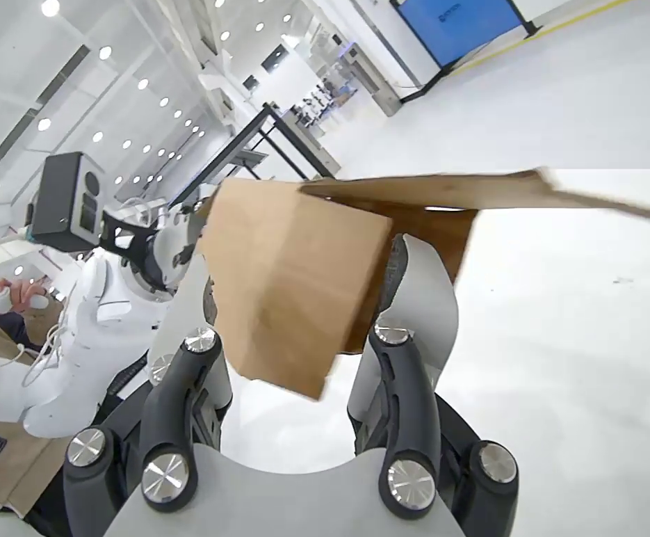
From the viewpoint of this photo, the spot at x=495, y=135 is 90.4in away.
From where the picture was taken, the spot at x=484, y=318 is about 14.5in away.
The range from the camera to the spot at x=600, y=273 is 12.1in.
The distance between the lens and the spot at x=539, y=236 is 15.3in.
